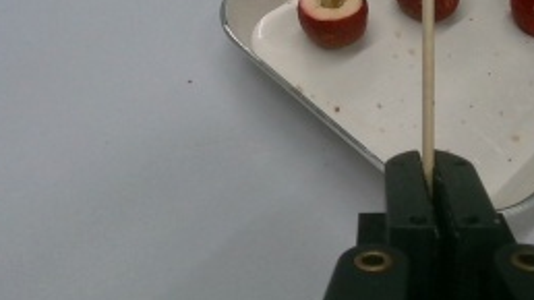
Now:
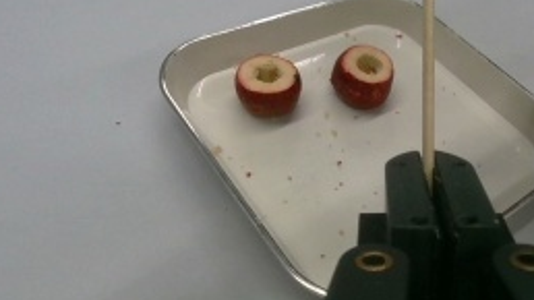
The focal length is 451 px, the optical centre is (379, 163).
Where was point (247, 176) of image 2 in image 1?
[336, 111]
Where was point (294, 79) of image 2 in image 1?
[361, 0]
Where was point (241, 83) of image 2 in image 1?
[306, 15]
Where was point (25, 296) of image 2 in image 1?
[159, 261]
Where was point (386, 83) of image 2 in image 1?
out of view
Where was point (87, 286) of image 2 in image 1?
[213, 243]
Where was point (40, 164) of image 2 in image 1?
[130, 133]
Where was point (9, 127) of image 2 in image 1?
[89, 102]
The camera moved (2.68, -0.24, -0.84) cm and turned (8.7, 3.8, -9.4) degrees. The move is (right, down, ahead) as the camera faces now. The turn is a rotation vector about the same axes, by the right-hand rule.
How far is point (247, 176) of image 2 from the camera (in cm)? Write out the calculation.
Match in image 1: (336, 111)
Lens distortion: small
Without the rotation = (336, 111) rotated by (-8.7, -3.8, 9.4) degrees = (310, 171)
Parallax in x = 310 - 247 = 63 px
Pixels from centre = 310 - 379 = -69 px
Depth = (focal length * move right - pixels from centre * move ahead) / parallax = (451 * 2.68 - (-69) * (-0.84)) / 63 = (1208.68 - 57.96) / 63 = 1150.72 / 63 = 18.3 cm
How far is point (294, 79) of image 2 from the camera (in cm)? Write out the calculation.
Match in image 1: (361, 0)
Lens distortion: small
Without the rotation = (361, 0) rotated by (-8.7, -3.8, 9.4) degrees = (353, 70)
Parallax in x = 353 - 294 = 59 px
Pixels from centre = 353 - 379 = -26 px
Depth = (focal length * move right - pixels from centre * move ahead) / parallax = (451 * 2.68 - (-26) * (-0.84)) / 59 = (1208.68 - 21.84) / 59 = 1186.84 / 59 = 20.1 cm
